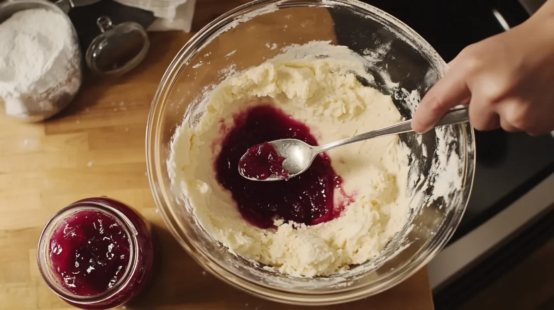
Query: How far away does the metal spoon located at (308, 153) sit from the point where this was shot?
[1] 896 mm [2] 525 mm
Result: 2
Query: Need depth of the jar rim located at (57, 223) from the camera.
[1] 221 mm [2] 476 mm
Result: 2
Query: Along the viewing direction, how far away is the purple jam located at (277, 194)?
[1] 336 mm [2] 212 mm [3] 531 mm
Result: 3
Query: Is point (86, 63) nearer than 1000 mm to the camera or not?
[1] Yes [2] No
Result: 1
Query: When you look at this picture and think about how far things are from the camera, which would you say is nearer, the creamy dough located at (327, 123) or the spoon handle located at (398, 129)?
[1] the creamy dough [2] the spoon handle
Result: 2
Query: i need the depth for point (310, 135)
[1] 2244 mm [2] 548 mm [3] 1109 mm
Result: 2
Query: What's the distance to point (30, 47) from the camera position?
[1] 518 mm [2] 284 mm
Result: 1
